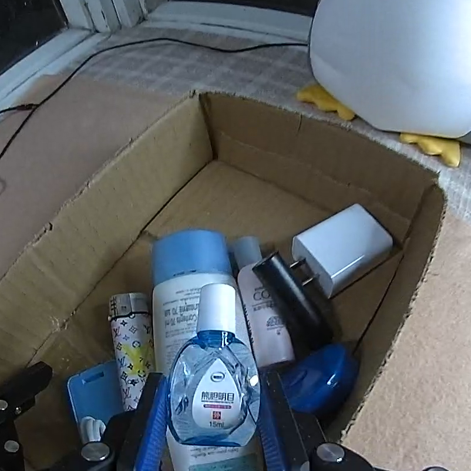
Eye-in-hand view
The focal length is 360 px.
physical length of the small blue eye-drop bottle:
5.4 cm
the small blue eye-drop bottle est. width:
2.7 cm
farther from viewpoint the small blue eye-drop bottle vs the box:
the box
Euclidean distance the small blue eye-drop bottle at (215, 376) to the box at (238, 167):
18.2 cm
